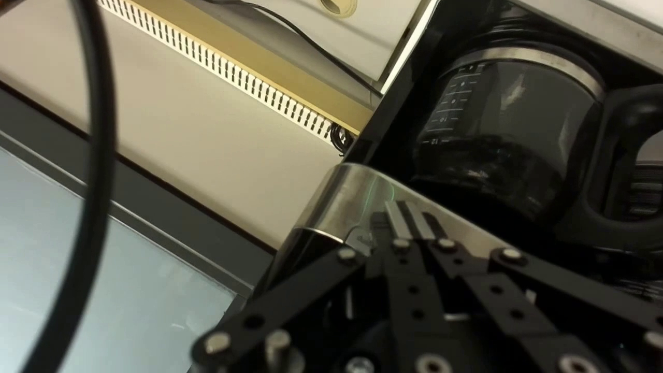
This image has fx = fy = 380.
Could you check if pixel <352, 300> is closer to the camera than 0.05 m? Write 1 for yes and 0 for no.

0

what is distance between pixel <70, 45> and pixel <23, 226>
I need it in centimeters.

About 28.8 cm

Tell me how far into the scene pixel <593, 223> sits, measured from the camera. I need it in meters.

About 0.209 m

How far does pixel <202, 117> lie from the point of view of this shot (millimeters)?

About 602 mm

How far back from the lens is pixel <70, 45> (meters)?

About 0.599 m

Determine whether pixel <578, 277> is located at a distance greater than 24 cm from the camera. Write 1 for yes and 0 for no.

0

